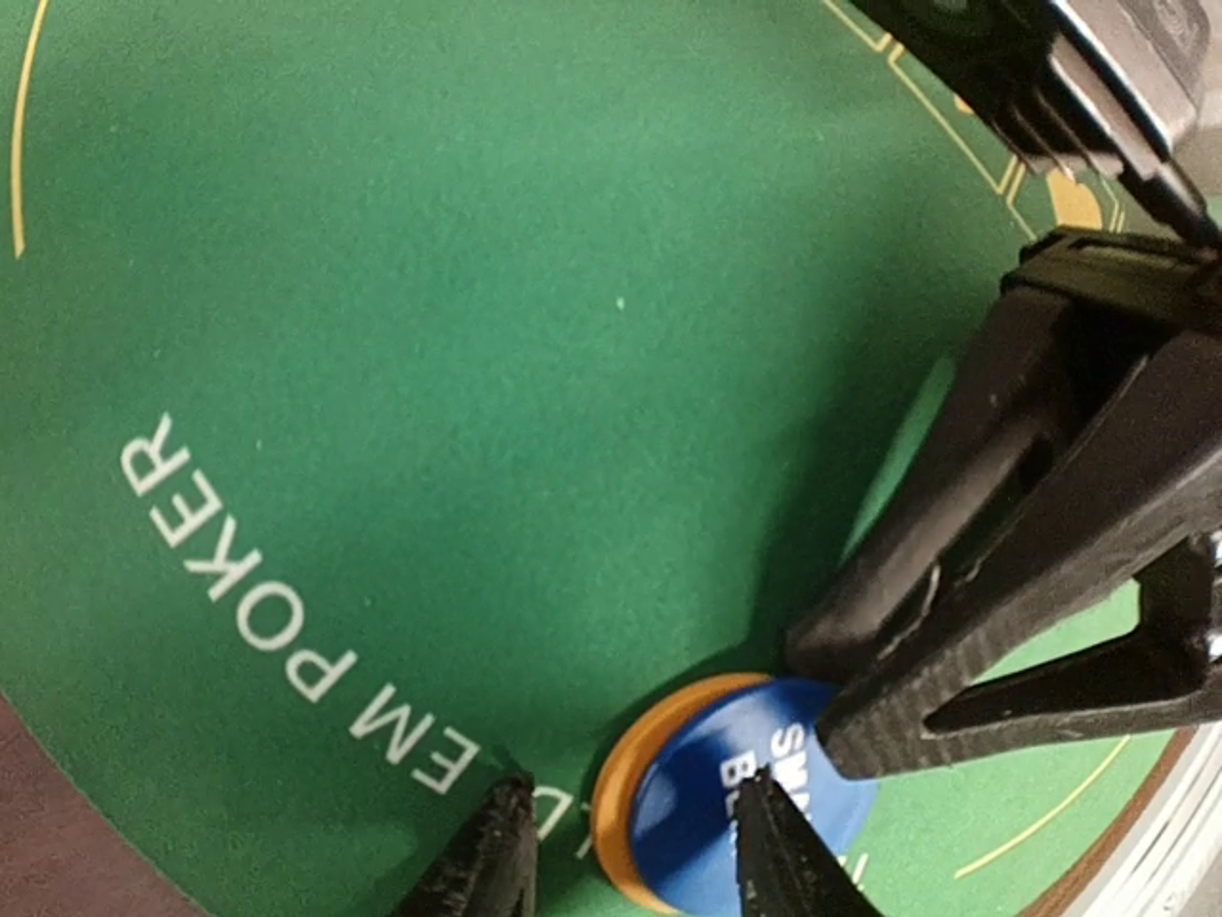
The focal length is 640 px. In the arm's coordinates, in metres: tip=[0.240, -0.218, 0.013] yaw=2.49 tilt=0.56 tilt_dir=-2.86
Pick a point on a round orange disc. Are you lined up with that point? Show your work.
Round orange disc: at (638, 746)
Spot straight below the gripper: (634, 805)
Gap right in the image: about 0.001 m
Gap up in the image: about 0.010 m
Image right, in the arm's axes = (cos(yaw), sin(yaw)) = (cos(2.49), sin(2.49)) = (-0.795, 0.606)
Image up, in the arm's axes = (-sin(yaw), cos(yaw)) = (-0.606, -0.795)
Move = gap right * image right + gap up * image up = 0.001 * (-0.795, 0.606) + 0.010 * (-0.606, -0.795) = (-0.007, -0.007) m
Goal = tip + move = (0.240, -0.218) + (-0.007, -0.007) = (0.233, -0.225) m
Length of the move = sqrt((-0.007)^2 + (-0.007)^2) = 0.010 m
Lined up (within 0.02 m)? 0.010 < 0.02, so yes
